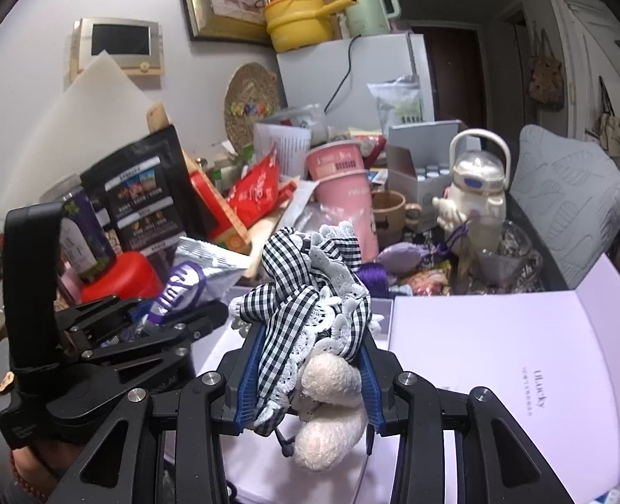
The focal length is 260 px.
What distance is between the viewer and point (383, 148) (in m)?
0.375

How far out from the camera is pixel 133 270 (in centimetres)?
22.6

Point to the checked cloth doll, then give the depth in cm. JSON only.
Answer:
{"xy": [311, 297], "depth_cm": 10.3}

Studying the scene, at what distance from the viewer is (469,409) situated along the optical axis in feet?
0.199

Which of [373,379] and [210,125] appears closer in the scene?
[373,379]

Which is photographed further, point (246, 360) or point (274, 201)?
point (274, 201)

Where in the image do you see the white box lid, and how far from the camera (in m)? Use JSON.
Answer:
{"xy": [504, 360], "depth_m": 0.151}

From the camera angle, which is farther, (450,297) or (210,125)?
(210,125)

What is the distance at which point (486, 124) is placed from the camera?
2620 mm

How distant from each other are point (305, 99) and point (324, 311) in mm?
898

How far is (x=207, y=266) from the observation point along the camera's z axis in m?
0.172

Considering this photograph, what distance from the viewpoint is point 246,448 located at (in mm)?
193

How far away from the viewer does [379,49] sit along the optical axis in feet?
2.030

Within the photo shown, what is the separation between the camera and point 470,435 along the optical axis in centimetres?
5.2

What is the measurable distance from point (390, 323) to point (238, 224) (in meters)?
0.218

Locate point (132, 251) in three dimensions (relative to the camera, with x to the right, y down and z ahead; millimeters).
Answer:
(-211, -2, 256)

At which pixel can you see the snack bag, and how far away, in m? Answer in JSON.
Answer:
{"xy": [198, 272], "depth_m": 0.165}

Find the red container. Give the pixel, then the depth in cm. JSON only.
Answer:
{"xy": [122, 280], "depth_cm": 21.3}

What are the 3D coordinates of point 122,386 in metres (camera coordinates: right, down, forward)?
(-0.082, 0.058, 0.079)

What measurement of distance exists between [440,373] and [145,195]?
0.361 meters

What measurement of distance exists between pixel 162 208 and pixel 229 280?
176mm
